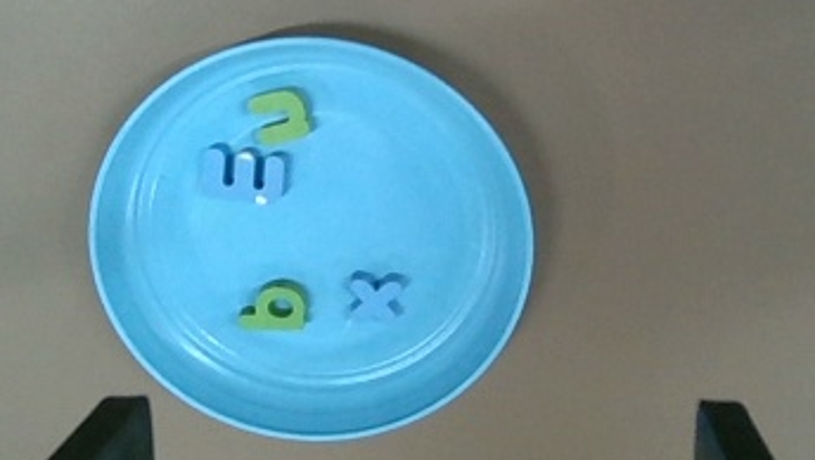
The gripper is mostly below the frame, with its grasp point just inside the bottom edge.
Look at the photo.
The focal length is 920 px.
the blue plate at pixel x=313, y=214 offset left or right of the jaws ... Left by 7.0 cm.
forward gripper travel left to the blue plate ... 27.1 cm.
